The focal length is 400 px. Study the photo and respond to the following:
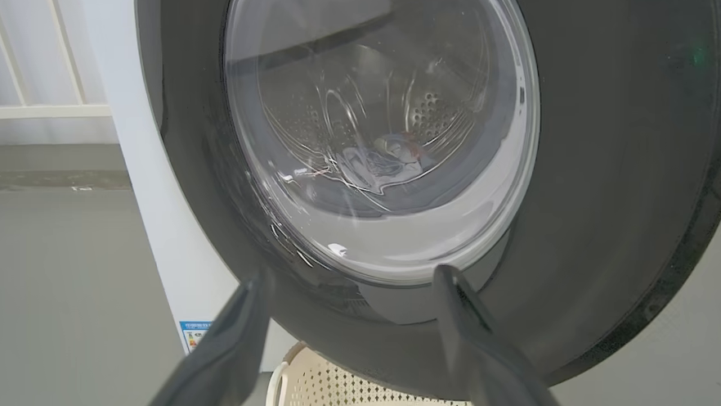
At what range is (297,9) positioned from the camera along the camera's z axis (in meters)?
0.39

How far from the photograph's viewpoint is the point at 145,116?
0.43 meters

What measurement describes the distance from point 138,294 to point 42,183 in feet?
2.25

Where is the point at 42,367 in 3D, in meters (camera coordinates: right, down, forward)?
(-0.536, 0.278, 0.654)

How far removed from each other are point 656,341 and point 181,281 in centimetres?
81.1

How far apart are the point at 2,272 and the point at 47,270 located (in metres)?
0.11

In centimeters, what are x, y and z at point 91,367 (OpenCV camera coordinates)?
(-45.3, 27.7, 65.9)

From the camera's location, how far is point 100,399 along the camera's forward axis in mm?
604

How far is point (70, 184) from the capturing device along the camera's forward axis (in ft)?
3.90

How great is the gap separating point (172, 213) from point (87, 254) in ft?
2.03

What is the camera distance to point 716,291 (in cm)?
82.2

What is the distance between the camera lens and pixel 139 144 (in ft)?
1.46

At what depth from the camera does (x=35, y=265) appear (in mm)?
892

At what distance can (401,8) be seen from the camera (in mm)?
405

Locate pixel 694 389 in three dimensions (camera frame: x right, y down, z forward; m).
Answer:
(0.538, 0.300, 0.609)

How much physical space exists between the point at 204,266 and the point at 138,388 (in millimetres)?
274

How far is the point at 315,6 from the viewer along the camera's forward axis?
39.5 centimetres
